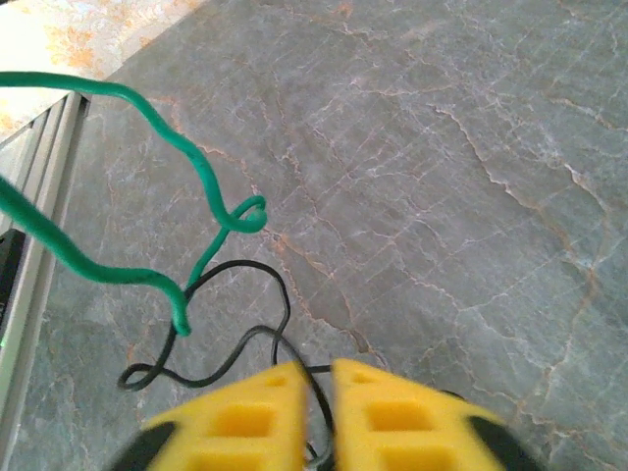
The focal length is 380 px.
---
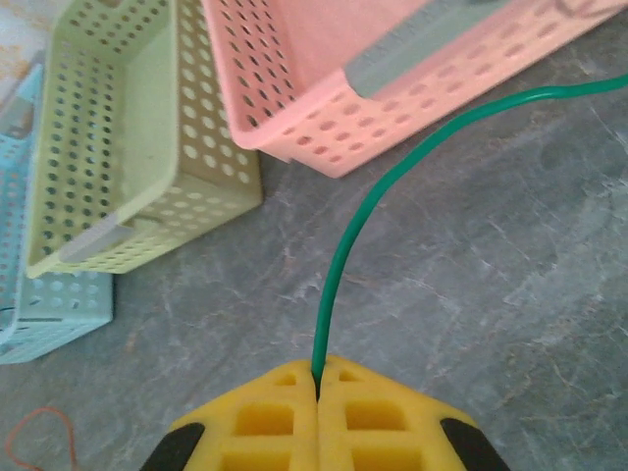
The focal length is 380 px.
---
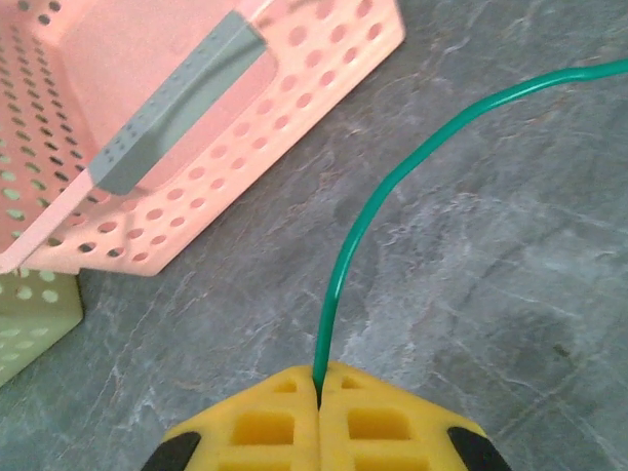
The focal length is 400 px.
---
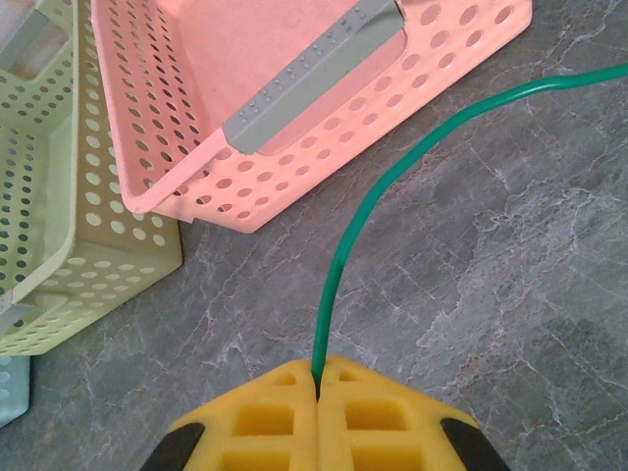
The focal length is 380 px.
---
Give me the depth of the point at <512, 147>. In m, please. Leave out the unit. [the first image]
0.155
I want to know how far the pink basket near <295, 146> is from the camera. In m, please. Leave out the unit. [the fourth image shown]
0.187
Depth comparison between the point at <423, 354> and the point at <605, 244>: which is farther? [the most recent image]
point at <423, 354>
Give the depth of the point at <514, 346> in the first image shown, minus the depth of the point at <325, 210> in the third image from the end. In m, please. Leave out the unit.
-0.130
